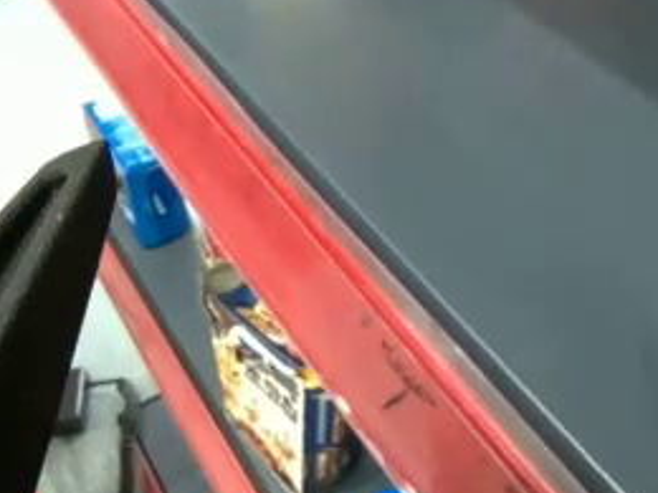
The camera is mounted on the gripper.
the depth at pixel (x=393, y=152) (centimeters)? 29.3 centimeters
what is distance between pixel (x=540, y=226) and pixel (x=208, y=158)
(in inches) 5.4 inches
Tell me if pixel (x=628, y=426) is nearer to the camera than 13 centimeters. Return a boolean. false
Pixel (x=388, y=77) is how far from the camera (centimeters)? 32.2 centimeters
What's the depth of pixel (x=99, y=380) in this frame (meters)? 1.222 meters
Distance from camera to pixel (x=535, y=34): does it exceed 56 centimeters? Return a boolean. false
